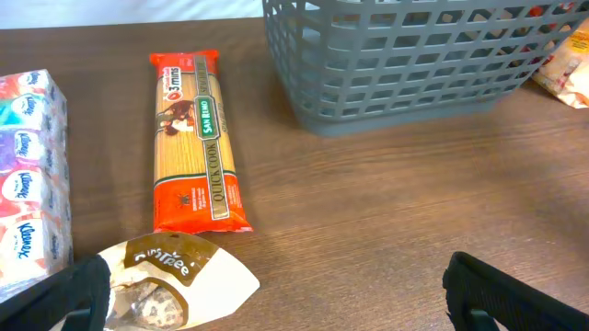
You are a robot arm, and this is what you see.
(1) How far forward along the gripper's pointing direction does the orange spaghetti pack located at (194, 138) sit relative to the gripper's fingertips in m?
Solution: 0.248
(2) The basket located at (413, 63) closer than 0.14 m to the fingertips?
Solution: No
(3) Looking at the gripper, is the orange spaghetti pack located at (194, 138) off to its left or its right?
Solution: left
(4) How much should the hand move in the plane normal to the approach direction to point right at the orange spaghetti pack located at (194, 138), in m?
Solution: 0.113 left; 0.049 down
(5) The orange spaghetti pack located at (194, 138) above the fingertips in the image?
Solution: Yes
